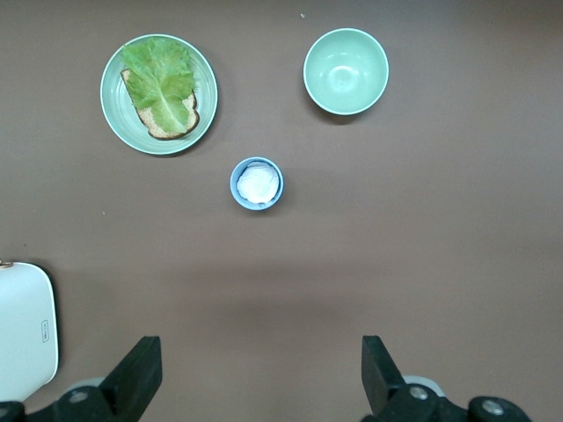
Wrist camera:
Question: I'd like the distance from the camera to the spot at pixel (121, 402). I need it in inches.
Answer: It's roughly 4.5 in from the lens.

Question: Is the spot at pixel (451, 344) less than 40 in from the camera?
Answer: Yes.

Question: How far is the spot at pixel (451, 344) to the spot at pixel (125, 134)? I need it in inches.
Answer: approx 27.6 in

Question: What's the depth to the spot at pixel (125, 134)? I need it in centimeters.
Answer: It's roughly 58.7 cm from the lens.

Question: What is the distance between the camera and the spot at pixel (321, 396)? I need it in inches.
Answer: Somewhere near 25.3 in.

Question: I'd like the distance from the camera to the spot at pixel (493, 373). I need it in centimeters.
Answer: Depth: 63.4 cm.

